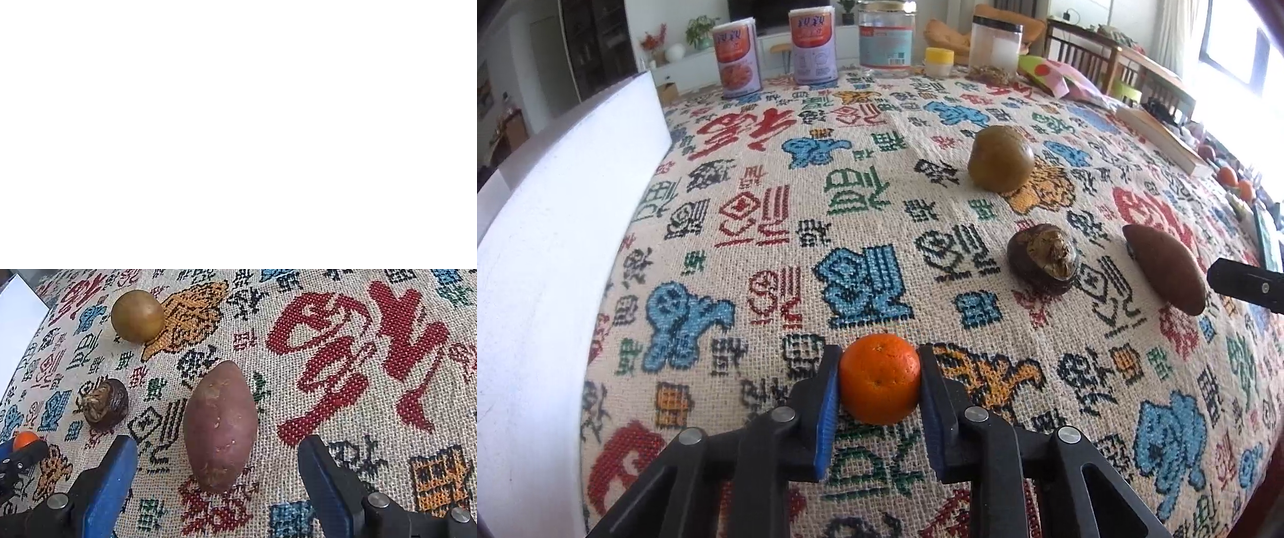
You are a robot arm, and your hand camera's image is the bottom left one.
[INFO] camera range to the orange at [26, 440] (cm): 24.2
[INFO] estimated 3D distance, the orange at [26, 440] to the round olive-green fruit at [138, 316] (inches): 6.3
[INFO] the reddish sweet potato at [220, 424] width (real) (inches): 1.5
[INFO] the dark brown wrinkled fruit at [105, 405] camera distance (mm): 214
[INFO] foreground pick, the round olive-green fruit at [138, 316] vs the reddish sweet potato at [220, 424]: reddish sweet potato
